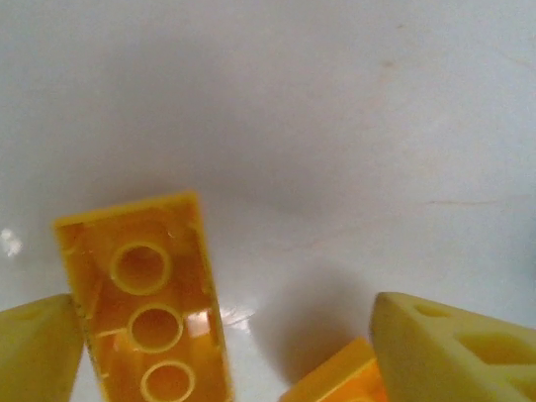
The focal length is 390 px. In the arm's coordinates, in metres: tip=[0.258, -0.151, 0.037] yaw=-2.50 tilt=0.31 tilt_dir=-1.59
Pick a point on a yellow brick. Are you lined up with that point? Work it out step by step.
Yellow brick: pixel (148, 313)
Where the gripper would land: (225, 309)
Gap right in the picture ~ -0.019 m
Gap up in the picture ~ 0.003 m
Picture right, in the arm's axes = (cos(yaw), sin(yaw)) = (cos(-2.50), sin(-2.50)) = (-0.801, -0.598)
Picture up, in the arm's axes = (-sin(yaw), cos(yaw)) = (0.598, -0.801)
Move = gap right * picture right + gap up * picture up = -0.019 * (-0.801, -0.598) + 0.003 * (0.598, -0.801) = (0.017, 0.009) m
Target = tip + move = (0.258, -0.151) + (0.017, 0.009) = (0.275, -0.142) m
Length of the move = sqrt(0.017**2 + 0.009**2) = 0.019 m
Lined up (within 0.02 m)? 0.019 < 0.02, so yes
